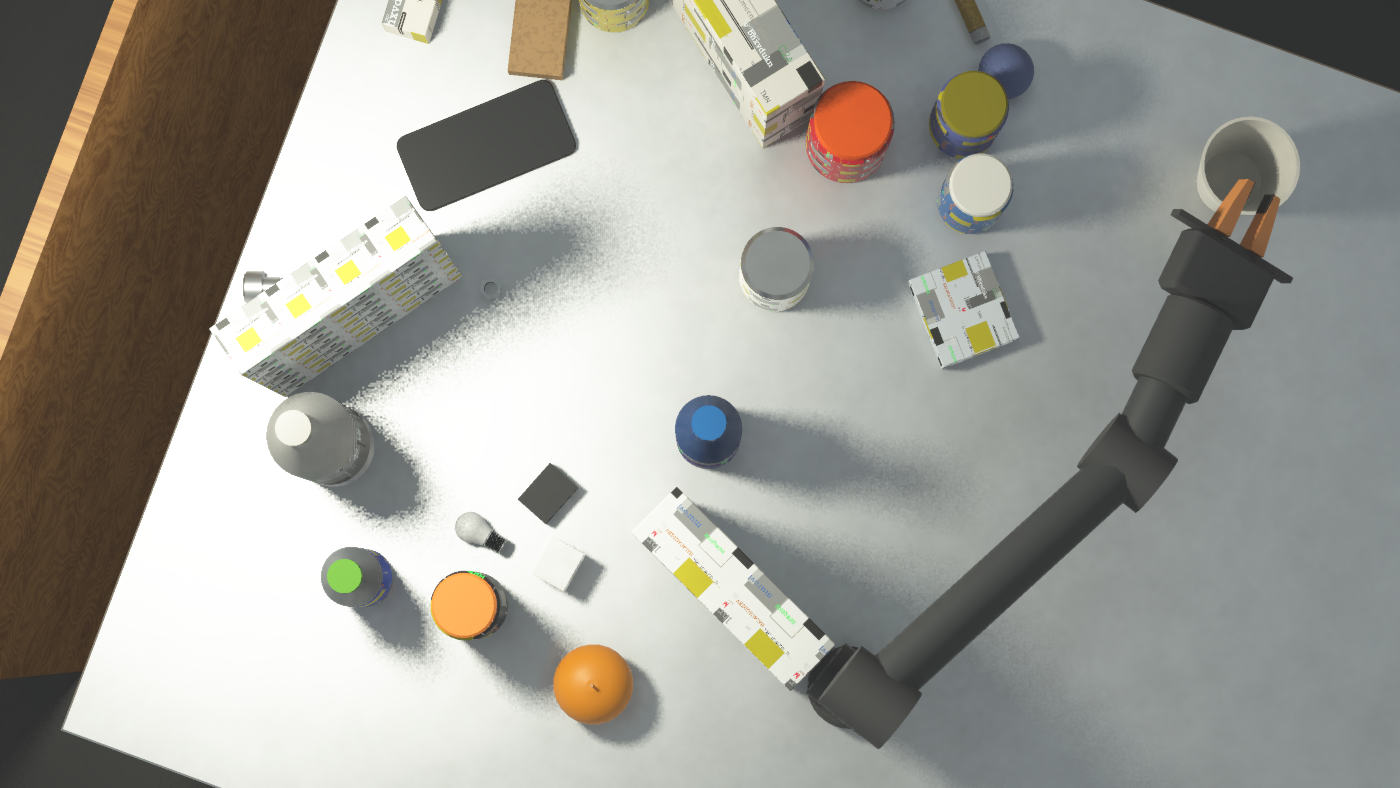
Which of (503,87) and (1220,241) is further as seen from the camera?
(503,87)

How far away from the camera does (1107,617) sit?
9.850 ft

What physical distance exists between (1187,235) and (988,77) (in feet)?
0.940

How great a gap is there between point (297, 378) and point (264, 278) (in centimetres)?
11.1

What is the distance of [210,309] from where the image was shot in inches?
148.94

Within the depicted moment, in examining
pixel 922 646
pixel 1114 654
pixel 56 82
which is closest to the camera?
pixel 922 646

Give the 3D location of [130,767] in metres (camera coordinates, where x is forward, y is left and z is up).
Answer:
(3.810, 0.670, -0.440)

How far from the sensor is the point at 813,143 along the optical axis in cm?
291.7

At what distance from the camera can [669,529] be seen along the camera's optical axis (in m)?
2.725

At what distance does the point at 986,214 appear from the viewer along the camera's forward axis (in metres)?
2.897

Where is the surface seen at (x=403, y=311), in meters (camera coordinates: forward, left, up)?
(2.988, 0.274, 0.076)

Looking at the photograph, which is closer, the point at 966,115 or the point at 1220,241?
the point at 1220,241

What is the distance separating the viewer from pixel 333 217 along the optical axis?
3027 millimetres

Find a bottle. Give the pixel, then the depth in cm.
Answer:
[708,431], 278.2 cm

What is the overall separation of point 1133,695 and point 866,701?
0.493 m

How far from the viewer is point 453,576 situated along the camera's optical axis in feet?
9.393

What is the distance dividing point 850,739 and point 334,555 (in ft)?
1.674

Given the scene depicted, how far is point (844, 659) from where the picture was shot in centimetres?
287.1
